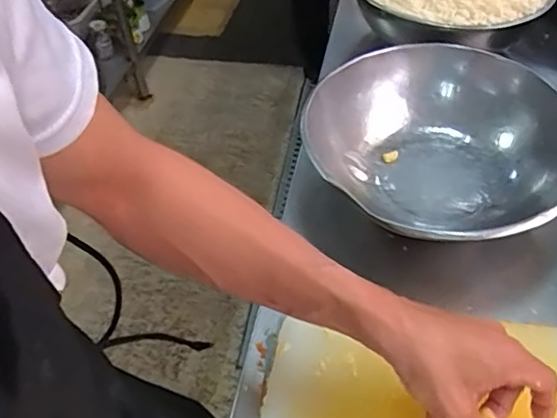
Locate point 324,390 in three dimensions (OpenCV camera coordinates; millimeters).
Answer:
(41, 154, 481)

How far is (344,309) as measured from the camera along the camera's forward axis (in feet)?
1.249

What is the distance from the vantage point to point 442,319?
385mm

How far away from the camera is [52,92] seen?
1.005ft

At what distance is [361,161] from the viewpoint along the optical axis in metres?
0.680

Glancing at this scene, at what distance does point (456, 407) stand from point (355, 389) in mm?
126

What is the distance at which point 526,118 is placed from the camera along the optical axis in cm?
63.9

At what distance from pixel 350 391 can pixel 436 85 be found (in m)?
0.417

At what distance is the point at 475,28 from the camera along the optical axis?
719 millimetres

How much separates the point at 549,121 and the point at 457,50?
16.2 centimetres

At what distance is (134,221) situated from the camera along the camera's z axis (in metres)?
0.414

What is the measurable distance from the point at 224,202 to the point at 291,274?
0.243ft

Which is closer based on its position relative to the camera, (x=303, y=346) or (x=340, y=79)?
(x=303, y=346)

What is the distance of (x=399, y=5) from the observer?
0.750 metres

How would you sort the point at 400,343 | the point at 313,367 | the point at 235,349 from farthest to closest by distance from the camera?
the point at 235,349
the point at 313,367
the point at 400,343

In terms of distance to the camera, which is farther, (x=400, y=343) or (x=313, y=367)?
(x=313, y=367)

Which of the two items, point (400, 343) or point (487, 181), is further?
point (487, 181)

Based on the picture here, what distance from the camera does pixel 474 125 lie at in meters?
0.689

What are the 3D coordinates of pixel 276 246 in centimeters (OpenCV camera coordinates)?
(0.0, 2.6, 40.1)

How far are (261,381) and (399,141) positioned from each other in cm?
35.8

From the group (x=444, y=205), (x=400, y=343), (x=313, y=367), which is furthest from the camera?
(x=444, y=205)

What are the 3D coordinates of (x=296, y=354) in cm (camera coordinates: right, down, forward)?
(1.8, 12.9, 50.7)

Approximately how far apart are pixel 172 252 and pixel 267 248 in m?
0.072
